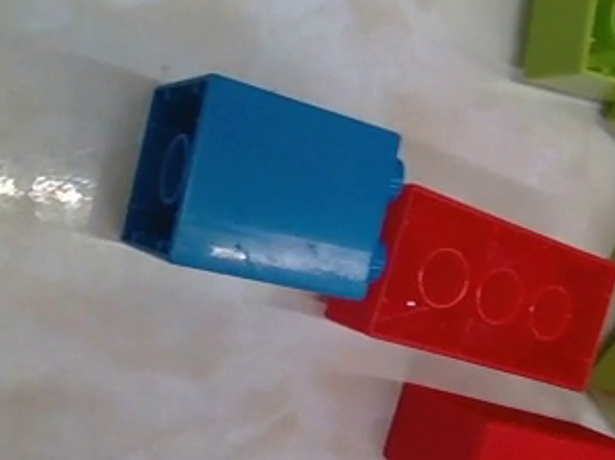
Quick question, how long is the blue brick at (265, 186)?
It's about 4.9 cm long.
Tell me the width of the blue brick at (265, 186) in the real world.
Approximately 3.1 cm.
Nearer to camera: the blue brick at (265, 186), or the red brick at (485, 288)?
It's the blue brick.
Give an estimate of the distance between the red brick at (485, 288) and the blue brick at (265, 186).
Estimated: 6.1 cm.
